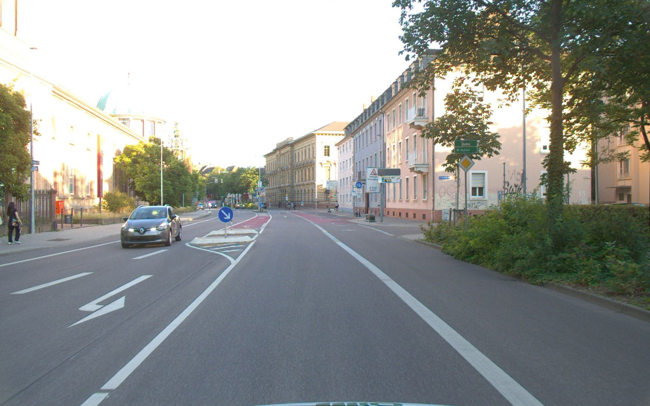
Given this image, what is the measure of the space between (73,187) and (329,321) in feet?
154

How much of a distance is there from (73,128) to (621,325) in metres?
48.7

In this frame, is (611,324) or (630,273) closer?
(611,324)

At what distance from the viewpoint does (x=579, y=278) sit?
10467mm

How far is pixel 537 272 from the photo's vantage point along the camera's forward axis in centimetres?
1127

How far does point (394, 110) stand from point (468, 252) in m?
40.7

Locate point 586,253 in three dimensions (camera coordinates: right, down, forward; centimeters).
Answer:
(537, 107, 1143)

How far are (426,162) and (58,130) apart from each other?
2920 centimetres

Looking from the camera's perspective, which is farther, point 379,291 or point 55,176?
point 55,176

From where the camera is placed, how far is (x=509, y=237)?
13.2 metres

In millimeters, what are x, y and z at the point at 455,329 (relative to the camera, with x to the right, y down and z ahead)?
(1556, 1534, 6791)

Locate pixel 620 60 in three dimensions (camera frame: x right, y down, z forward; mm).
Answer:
(5874, -2695, 11087)

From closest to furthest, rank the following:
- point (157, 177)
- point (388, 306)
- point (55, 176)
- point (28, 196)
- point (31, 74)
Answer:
point (388, 306), point (28, 196), point (31, 74), point (55, 176), point (157, 177)

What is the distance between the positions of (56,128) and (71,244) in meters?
24.7

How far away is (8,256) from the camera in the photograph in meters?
18.0

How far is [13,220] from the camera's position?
20.9 m

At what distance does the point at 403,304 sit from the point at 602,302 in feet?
11.2

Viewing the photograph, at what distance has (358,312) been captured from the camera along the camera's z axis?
7.76 meters

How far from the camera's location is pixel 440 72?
1608 centimetres

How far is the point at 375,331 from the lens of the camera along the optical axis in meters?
6.61

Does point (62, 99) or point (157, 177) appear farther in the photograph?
point (157, 177)

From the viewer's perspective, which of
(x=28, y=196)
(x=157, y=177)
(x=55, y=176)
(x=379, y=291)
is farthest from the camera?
(x=157, y=177)

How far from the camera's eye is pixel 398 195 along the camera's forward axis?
53472 mm
